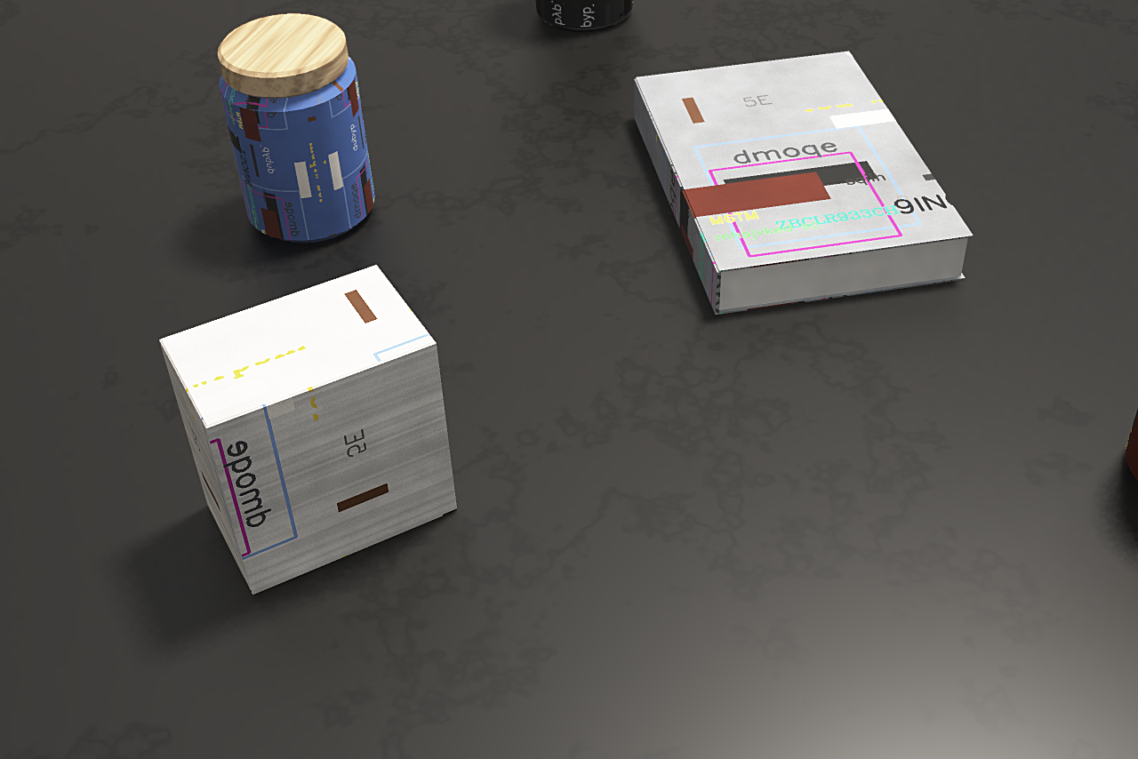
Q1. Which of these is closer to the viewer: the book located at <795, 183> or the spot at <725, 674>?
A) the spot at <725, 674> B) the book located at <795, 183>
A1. A

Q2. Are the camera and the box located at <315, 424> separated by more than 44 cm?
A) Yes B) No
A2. A

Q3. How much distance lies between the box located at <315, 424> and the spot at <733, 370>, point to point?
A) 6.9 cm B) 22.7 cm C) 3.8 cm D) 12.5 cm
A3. B

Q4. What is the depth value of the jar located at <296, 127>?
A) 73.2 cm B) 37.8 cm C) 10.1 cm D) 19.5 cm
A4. A

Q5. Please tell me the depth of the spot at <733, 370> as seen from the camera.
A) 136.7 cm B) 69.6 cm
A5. B

